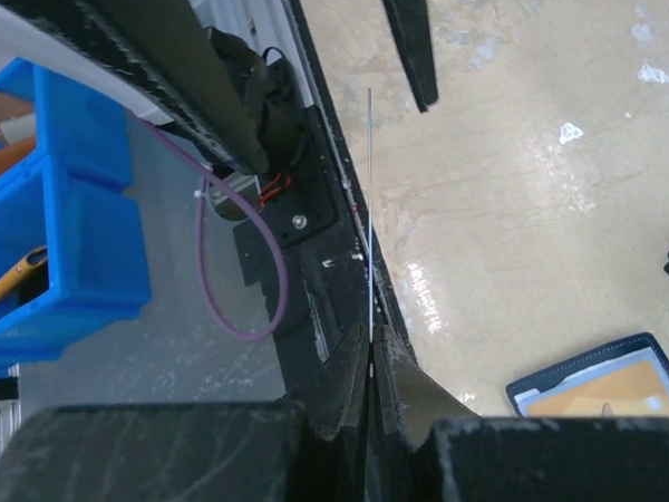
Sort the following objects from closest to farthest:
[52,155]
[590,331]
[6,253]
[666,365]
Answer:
[666,365] < [590,331] < [52,155] < [6,253]

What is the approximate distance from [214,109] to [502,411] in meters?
0.313

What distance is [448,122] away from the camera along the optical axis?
0.417m

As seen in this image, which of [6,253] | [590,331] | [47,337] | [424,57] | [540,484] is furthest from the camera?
[6,253]

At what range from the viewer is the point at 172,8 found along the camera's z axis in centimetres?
12.0

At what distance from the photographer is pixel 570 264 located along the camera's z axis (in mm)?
343

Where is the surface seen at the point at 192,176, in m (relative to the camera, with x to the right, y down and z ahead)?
(-0.158, -0.083, 0.560)

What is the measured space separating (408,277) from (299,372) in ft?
0.428

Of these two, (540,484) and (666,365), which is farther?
(666,365)

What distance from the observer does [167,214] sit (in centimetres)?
56.8

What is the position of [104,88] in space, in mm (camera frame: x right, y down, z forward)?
(-156, -111, 344)

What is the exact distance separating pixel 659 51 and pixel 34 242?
2.245ft

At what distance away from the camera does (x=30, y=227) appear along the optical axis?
1.944ft

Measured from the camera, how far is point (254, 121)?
399 millimetres

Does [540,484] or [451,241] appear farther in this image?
[451,241]

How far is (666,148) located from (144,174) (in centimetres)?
54.3

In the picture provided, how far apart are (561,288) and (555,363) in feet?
0.179

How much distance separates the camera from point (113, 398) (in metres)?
0.556

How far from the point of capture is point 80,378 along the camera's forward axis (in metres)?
0.591

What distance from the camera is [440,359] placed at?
1.253 ft

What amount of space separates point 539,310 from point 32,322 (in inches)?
18.44

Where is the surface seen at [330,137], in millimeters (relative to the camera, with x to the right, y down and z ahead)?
(-3, -111, 477)

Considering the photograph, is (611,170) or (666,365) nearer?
(666,365)
